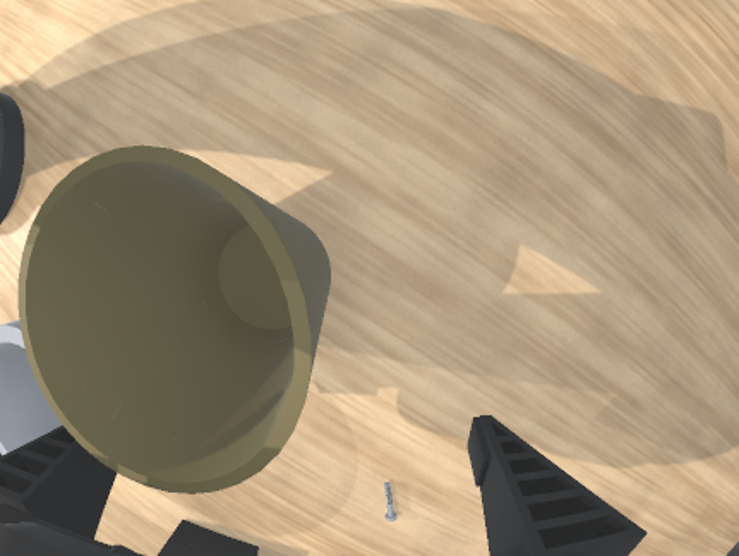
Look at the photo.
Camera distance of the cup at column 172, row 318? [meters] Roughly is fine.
~0.13 meters
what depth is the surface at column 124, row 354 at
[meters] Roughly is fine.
~0.10 meters
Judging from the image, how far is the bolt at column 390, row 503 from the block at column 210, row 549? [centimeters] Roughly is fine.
~10 centimeters
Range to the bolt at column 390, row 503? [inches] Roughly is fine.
~7 inches
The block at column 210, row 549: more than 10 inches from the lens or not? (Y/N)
N
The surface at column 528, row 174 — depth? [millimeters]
~157 millimeters
